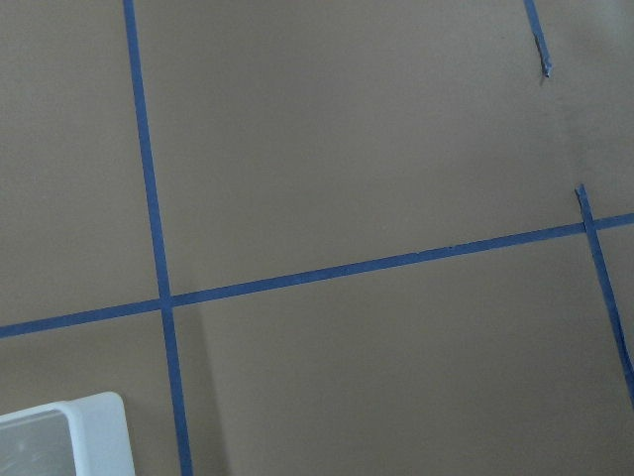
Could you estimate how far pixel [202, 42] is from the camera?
0.438 m.
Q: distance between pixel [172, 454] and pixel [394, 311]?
About 0.221 m.
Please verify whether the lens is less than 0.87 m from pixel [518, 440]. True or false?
True
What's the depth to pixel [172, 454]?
Close to 0.381 m.
